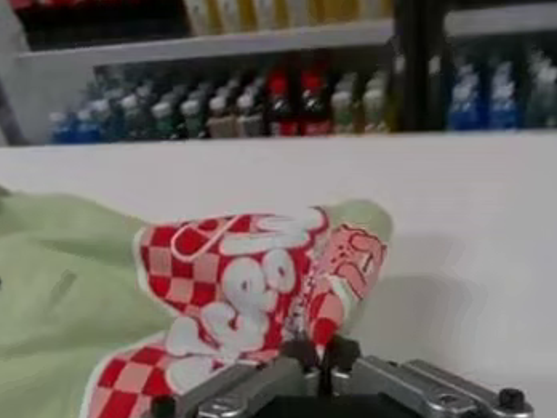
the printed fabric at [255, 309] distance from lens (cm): 26
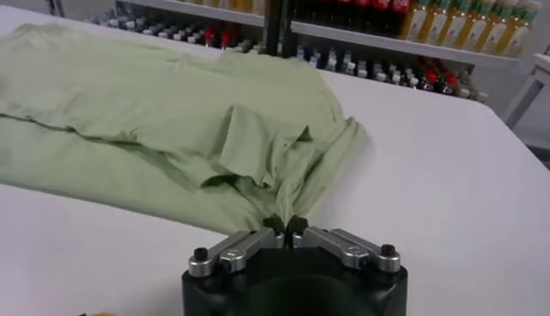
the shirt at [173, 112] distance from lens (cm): 34
